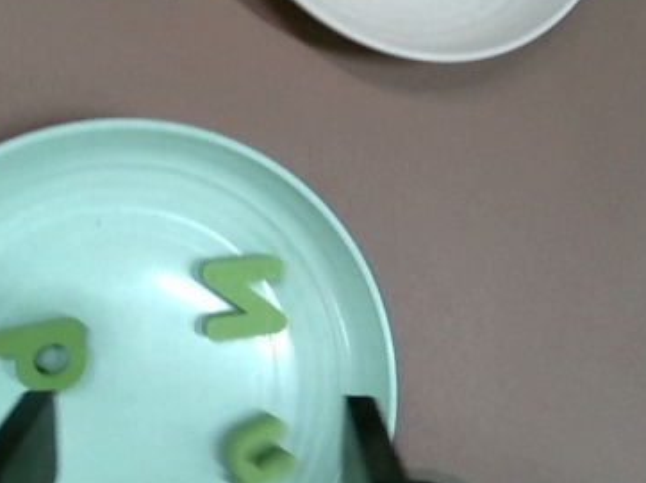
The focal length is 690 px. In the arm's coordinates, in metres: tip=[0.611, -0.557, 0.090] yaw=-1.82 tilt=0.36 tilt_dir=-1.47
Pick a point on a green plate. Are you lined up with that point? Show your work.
Green plate: at (132, 230)
Going straight down, the gripper lands at: (133, 365)
Error right in the picture ≈ 0.000 m
Error up in the picture ≈ 0.049 m
Picture right, in the arm's axes = (cos(yaw), sin(yaw)) = (cos(-1.82), sin(-1.82)) = (-0.247, -0.969)
Picture up, in the arm's axes = (-sin(yaw), cos(yaw)) = (0.969, -0.247)
Move = error right × picture right + error up × picture up = 0.000 × (-0.247, -0.969) + 0.049 × (0.969, -0.247) = (0.047, -0.012) m
Goal = tip + move = (0.611, -0.557) + (0.047, -0.012) = (0.658, -0.569) m
Distance to move = √(0.047² + (-0.012)²) = 0.049 m
Lined up (within 0.02 m)? 0.049 ≥ 0.02, so no
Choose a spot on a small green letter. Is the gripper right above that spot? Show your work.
Small green letter: at (256, 455)
Going straight down, the gripper lands at: (133, 365)
Error right in the picture ≈ 0.045 m
Error up in the picture ≈ -0.037 m
Picture right, in the arm's axes = (cos(yaw), sin(yaw)) = (cos(-1.82), sin(-1.82)) = (-0.247, -0.969)
Picture up, in the arm's axes = (-sin(yaw), cos(yaw)) = (0.969, -0.247)
Move = error right × picture right + error up × picture up = 0.045 × (-0.247, -0.969) + (-0.037) × (0.969, -0.247) = (-0.047, -0.034) m
Goal = tip + move = (0.611, -0.557) + (-0.047, -0.034) = (0.564, -0.591) m
Distance to move = √((-0.047)² + (-0.034)²) = 0.058 m
Lined up (within 0.02 m)? 0.058 ≥ 0.02, so no
